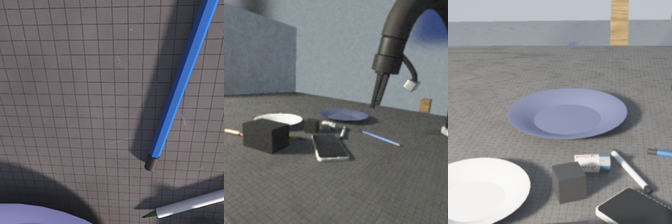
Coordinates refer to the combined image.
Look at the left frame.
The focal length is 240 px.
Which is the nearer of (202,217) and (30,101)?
(30,101)

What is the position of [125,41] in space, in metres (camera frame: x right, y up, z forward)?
(0.008, 0.044, 0.152)

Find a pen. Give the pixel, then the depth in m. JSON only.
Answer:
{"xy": [209, 198], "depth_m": 0.199}

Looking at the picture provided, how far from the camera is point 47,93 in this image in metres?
0.176

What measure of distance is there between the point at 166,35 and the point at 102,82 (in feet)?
0.169

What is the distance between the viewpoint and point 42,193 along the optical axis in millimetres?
227

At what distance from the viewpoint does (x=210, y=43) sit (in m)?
0.147

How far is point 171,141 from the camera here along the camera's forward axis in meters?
0.184

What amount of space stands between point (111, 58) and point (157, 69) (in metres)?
0.030

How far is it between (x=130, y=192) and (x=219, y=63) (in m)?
0.129

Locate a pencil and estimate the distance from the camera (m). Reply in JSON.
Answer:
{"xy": [181, 80], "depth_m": 0.152}

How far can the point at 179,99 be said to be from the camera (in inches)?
6.23

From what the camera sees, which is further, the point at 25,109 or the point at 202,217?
the point at 202,217

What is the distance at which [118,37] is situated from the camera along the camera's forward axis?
0.152m

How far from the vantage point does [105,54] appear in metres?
0.158

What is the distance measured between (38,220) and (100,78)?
0.516 ft

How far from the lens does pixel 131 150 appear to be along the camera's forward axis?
192 millimetres

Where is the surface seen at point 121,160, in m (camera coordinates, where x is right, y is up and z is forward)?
(0.007, -0.040, 0.198)
